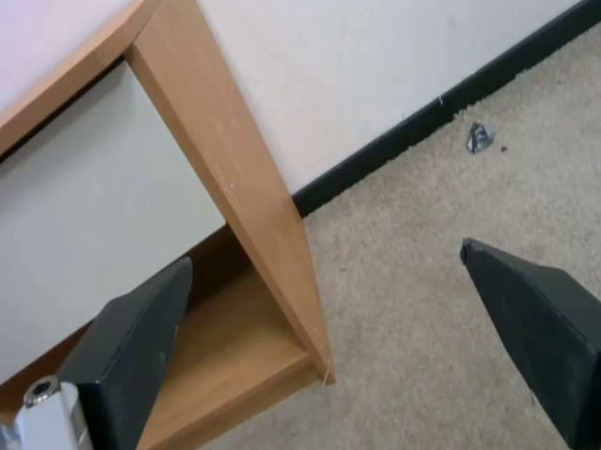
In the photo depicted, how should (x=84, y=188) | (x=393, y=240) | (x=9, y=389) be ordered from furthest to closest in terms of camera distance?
(x=393, y=240)
(x=9, y=389)
(x=84, y=188)

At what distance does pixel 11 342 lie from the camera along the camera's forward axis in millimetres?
406

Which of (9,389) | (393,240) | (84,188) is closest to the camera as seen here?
(84,188)

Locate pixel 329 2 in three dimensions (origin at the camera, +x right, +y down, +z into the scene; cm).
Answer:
(5.5, -31.4, 63.2)

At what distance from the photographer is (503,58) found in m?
0.725

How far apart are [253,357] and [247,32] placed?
1.435ft

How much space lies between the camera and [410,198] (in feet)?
2.233

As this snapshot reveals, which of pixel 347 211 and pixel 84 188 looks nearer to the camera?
pixel 84 188

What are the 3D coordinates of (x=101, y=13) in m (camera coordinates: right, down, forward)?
(-0.338, -0.270, 0.569)

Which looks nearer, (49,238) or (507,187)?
(49,238)

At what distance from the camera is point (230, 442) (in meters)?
0.561

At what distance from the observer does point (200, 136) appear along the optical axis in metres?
0.365

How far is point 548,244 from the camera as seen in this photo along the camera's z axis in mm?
511

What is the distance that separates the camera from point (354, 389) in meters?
0.512

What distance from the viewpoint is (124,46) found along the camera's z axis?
0.921 feet

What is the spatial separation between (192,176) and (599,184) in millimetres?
609

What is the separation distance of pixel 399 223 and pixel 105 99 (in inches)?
20.35

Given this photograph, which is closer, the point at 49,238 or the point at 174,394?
the point at 49,238

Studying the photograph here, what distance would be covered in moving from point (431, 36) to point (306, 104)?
28.0 cm

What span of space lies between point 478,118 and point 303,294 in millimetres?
488

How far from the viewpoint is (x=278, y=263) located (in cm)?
47.7

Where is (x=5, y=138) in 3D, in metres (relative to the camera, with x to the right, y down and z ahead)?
(-0.250, -0.055, 0.284)

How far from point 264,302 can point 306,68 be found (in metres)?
0.355
